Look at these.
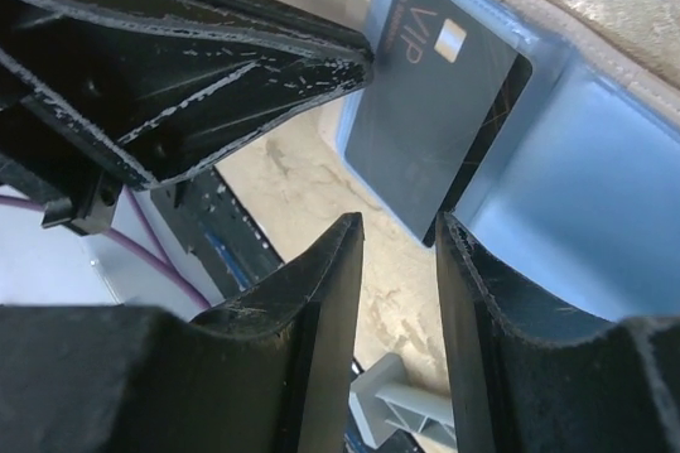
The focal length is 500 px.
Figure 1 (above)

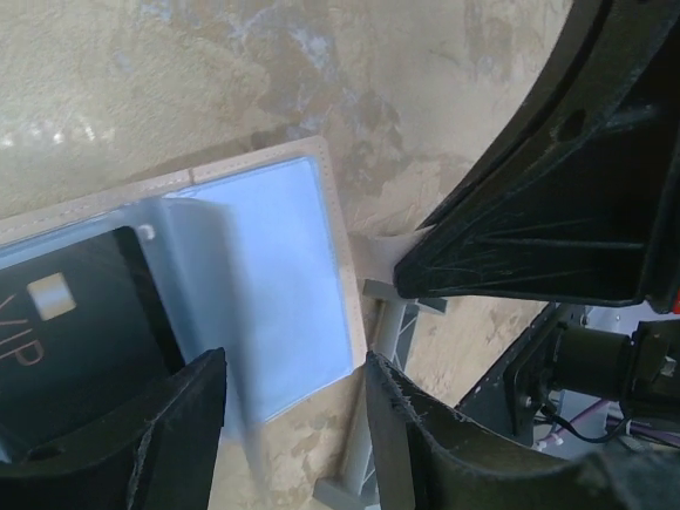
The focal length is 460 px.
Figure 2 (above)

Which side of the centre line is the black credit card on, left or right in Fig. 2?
left
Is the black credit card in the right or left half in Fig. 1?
right
